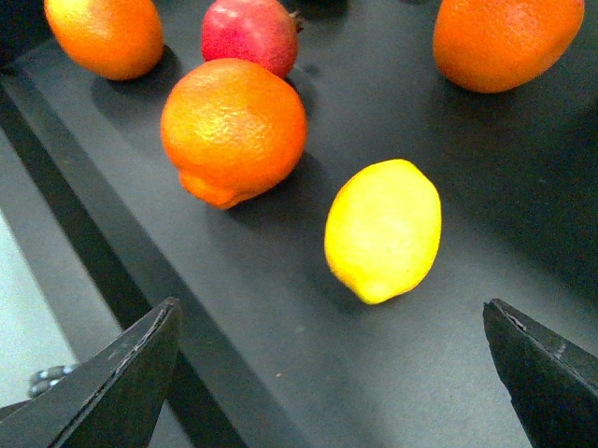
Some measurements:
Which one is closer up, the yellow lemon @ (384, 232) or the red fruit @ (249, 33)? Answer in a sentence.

Looking at the yellow lemon @ (384, 232) and the red fruit @ (249, 33), the camera sits closer to the yellow lemon.

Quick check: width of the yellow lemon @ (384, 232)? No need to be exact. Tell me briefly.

Measured across, the yellow lemon @ (384, 232) comes to 8 cm.

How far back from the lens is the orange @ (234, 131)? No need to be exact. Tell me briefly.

The camera is separated from the orange @ (234, 131) by 22 cm.

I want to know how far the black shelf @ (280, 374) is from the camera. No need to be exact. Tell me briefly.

The black shelf @ (280, 374) is at a depth of 22 cm.

